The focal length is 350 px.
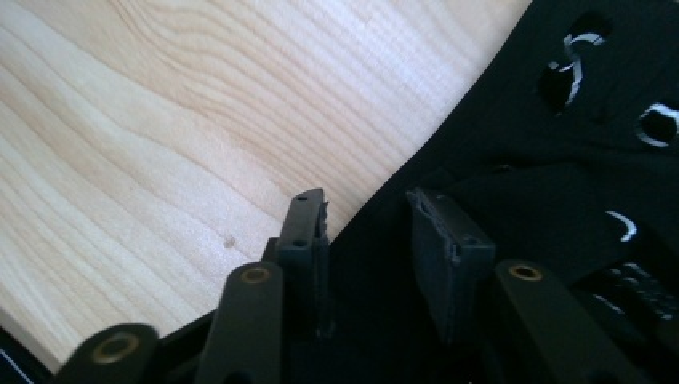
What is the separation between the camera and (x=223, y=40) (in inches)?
4.90

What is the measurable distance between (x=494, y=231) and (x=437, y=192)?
1.8 cm

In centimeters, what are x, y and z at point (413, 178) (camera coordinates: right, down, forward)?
(2.1, -0.4, 9.8)

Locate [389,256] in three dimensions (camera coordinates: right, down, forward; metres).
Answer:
(0.014, 0.018, 0.096)

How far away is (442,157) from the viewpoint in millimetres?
95

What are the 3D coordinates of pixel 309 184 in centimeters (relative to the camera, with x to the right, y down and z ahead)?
(-1.0, -0.2, 12.0)

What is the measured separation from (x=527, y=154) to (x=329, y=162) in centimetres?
6.0

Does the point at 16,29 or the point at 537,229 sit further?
the point at 16,29

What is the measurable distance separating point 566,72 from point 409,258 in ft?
0.24

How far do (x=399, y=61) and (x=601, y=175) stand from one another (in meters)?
0.07

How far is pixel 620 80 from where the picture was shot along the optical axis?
103 mm

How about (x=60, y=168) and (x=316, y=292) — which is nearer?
(x=316, y=292)

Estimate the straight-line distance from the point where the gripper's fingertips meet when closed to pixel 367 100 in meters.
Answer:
0.04

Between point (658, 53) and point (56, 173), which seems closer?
point (658, 53)

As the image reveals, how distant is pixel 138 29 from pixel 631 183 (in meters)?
0.16

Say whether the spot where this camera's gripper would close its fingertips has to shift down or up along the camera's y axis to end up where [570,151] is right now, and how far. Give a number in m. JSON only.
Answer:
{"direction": "up", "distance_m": 0.017}

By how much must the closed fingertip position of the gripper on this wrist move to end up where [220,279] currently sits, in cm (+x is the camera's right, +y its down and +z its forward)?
(-5.0, 2.4, 0.7)

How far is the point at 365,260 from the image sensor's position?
0.317ft

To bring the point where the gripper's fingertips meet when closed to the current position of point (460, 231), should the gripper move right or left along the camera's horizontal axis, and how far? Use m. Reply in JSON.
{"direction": "right", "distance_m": 0.017}

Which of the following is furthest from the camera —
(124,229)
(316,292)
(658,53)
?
(124,229)

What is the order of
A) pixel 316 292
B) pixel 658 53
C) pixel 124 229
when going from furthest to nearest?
pixel 124 229
pixel 658 53
pixel 316 292

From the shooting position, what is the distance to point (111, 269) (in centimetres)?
12.2

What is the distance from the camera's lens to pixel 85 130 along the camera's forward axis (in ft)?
0.41

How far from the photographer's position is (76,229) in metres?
0.12

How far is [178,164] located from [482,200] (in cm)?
10.0

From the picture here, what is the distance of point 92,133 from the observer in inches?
4.93

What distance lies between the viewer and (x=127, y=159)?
124mm
